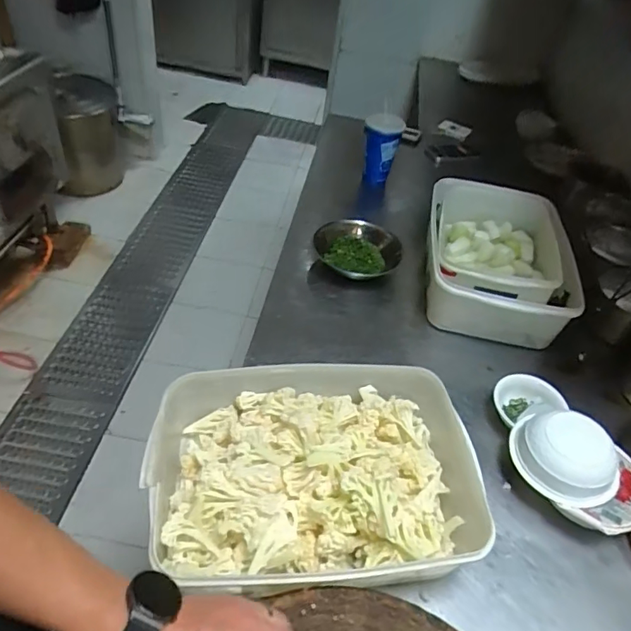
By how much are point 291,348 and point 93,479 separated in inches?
37.03

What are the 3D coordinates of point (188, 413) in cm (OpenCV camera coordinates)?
(-17.9, 13.9, 71.4)

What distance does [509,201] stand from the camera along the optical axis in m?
1.090

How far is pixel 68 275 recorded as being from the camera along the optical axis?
2013 mm

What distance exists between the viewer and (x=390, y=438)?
2.280 feet

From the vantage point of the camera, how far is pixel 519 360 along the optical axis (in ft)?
3.031

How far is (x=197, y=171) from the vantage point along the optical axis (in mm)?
2410

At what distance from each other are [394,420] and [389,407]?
19 millimetres

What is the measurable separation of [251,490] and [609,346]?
0.713 meters

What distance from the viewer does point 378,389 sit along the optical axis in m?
0.728

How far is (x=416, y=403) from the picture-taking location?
2.372 feet

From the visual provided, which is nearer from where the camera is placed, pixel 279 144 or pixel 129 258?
pixel 129 258

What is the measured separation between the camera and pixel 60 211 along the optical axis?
2.123 m

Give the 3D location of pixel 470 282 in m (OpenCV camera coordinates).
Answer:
(0.276, -0.058, 0.895)

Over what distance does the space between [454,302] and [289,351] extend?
0.297m

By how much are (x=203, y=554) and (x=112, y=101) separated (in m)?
1.959

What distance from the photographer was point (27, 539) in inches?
14.64

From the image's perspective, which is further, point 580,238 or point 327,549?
point 580,238

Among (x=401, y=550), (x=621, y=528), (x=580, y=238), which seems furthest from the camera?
(x=580, y=238)

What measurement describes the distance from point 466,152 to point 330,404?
3.403ft

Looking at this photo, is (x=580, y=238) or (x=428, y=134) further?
(x=428, y=134)

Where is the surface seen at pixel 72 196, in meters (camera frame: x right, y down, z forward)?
(-1.085, -0.529, 2.251)

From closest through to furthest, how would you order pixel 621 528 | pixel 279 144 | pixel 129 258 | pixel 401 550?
pixel 401 550, pixel 621 528, pixel 129 258, pixel 279 144
